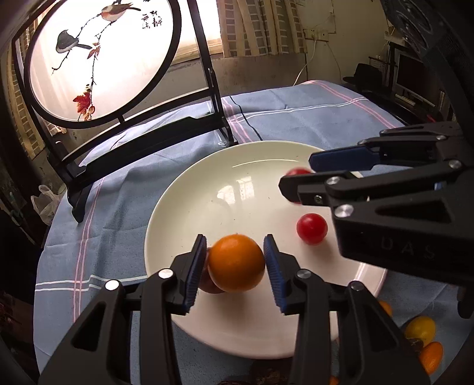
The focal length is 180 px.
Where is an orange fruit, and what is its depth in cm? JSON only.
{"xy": [236, 261], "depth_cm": 9.5}
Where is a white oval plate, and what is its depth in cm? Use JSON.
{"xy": [229, 193], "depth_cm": 23.5}
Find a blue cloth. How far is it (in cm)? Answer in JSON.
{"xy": [325, 115], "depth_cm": 35.5}
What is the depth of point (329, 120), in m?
0.339
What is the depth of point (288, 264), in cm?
8.7
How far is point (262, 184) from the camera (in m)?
0.235
